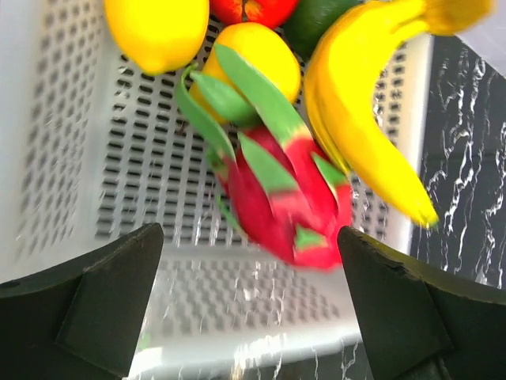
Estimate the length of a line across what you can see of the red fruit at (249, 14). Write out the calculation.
Physical size ≈ 5.8 cm
Endpoints: (214, 14), (290, 14)
Size in the image = 290 - 214 = 76 px
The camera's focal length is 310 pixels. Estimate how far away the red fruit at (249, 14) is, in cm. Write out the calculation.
Distance = focal length · physical size / size in the image = 310 · 5.8 / 76 = 23.7 cm
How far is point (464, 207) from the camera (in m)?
0.472
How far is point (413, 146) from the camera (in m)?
0.242
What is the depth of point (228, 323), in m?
0.189
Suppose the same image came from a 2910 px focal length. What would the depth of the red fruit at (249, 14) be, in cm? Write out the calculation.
Distance = focal length · physical size / size in the image = 2910 · 5.8 / 76 = 222.1 cm
